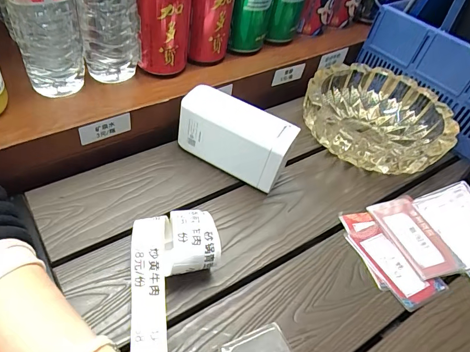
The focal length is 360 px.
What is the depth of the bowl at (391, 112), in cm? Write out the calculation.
Edge pixels: (307, 84), (458, 141)
Physical span ≈ 21.3 cm
Span in pixels = √((458 - 307)² + (141 - 84)²) = 161 px
Distance = focal length × physical span / span in pixels = 360 × 21.3 / 161 = 47.6 cm
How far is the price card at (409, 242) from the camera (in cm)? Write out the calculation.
Edge pixels: (386, 201), (445, 275)
Physical span ≈ 10.2 cm
Span in pixels = √((445 - 386)² + (275 - 201)²) = 95 px
Distance = focal length × physical span / span in pixels = 360 × 10.2 / 95 = 38.7 cm
